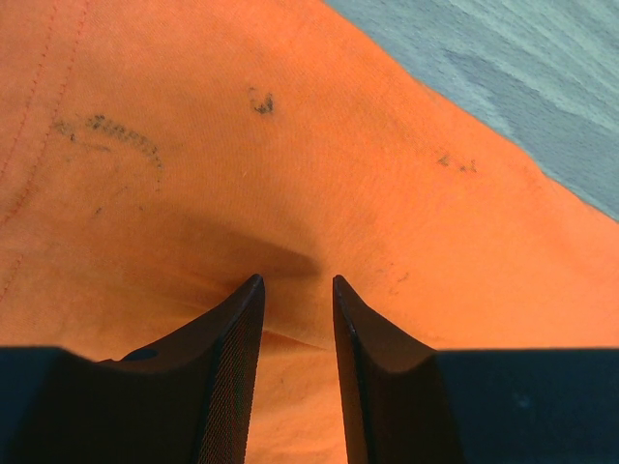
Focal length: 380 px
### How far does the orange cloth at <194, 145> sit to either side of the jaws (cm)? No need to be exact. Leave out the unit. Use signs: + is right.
-3

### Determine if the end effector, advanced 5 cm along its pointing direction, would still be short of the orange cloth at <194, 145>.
No

